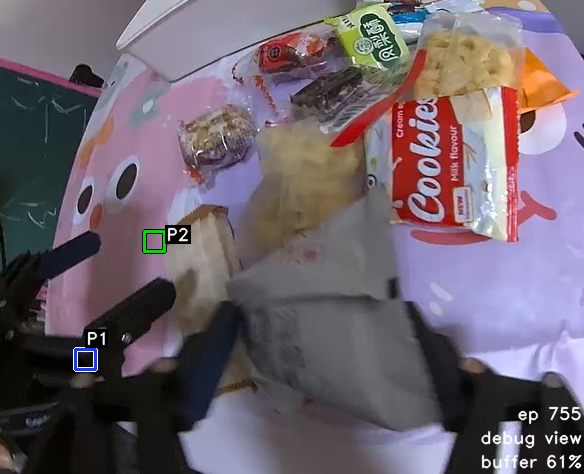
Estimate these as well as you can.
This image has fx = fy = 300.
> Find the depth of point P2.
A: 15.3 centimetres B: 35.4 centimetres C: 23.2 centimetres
C: 23.2 centimetres
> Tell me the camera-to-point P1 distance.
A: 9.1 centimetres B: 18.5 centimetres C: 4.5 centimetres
A: 9.1 centimetres
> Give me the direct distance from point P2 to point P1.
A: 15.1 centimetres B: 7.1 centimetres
A: 15.1 centimetres
